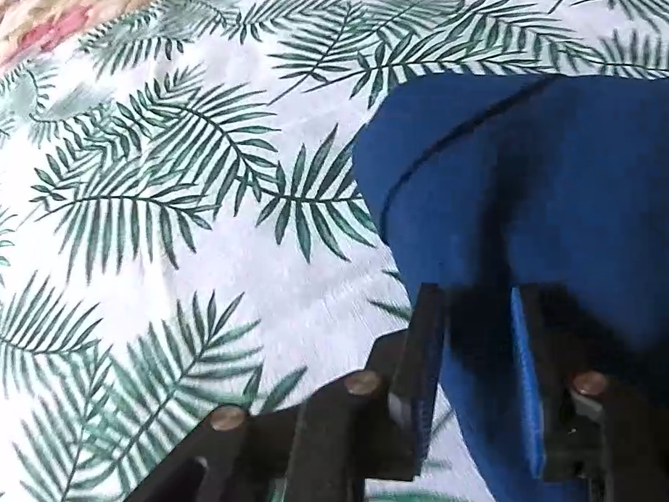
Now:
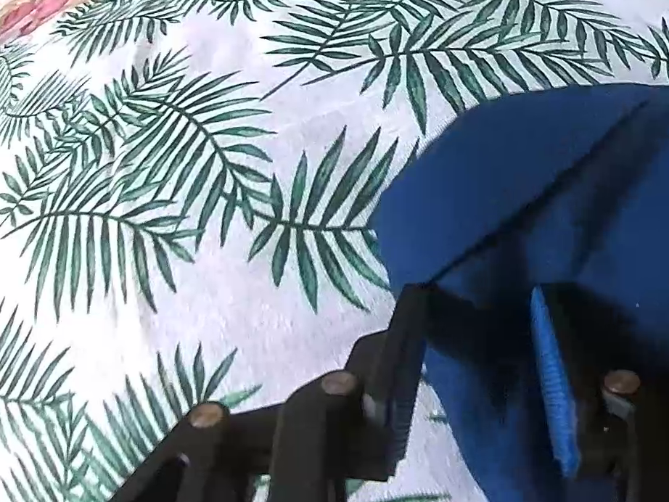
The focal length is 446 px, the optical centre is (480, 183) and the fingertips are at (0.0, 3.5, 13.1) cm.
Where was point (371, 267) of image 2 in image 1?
[353, 227]
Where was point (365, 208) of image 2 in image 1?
[350, 185]
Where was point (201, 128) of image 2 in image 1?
[218, 128]
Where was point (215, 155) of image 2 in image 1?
[230, 148]
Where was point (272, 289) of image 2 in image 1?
[275, 247]
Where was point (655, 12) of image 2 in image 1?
[608, 25]
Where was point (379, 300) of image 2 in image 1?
[358, 252]
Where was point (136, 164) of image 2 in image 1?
[162, 157]
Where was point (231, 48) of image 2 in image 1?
[241, 64]
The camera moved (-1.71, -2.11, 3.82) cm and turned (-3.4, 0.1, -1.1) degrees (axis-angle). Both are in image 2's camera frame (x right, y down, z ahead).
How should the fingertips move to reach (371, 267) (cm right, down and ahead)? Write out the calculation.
In image 1: (353, 227)
Lens distortion: small
Without the rotation = (353, 227) rotated by (3.4, -0.1, 1.1) degrees = (352, 198)
Parallax in y = 198 - 267 = -69 px
Pixels from centre = 198 - 183 = 15 px
Depth = (focal length * move down - pixels from centre * move ahead) / parallax = (446 * (-2.11) - 15 * 3.82) / (-69) = (-941.06 - 57.3) / (-69) = -998.36 / (-69) = 14.5 cm
Right of the camera ~ -3.7 cm
Down from the camera ~ 2.8 cm
Offset = (right, down, depth) - fingertips = (-3.7, 2.8, 14.5) - (0.0, 3.5, 13.1) = (-3.7, -0.7, 1.4) cm
Between the fingers? no
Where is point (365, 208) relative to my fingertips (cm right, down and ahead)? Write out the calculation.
In image 1: (350, 185)
Lens distortion: small
Without the rotation = (350, 185) rotated by (3.4, -0.1, 1.1) degrees = (349, 156)
Parallax in y = 156 - 208 = -52 px
Pixels from centre = 156 - 183 = -27 px
Depth = (focal length * move down - pixels from centre * move ahead) / parallax = (446 * (-2.11) - (-27) * 3.82) / (-52) = (-941.06 - (-103.14)) / (-52) = -837.92 / (-52) = 16.1 cm
Right of the camera = (x - centre x) * depth / focal length = (365 - 480) * 16.1 / 446 = -4.2 cm
Down from the camera = (y - centre y) * depth / focal length = (208 - 183) * 16.1 / 446 = 0.9 cm
Offset = (right, down, depth) - fingertips = (-4.2, 0.9, 16.1) - (0.0, 3.5, 13.1) = (-4.2, -2.6, 3.0) cm
Between the fingers? no
